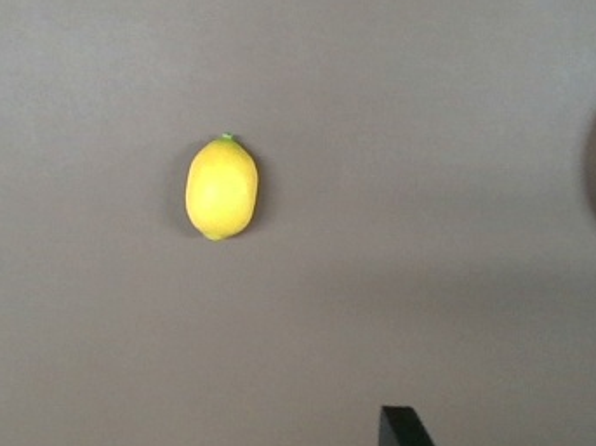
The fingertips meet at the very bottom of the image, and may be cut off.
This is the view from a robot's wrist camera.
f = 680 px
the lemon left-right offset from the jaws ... 7 millimetres right
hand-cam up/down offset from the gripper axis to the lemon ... 18 millimetres up
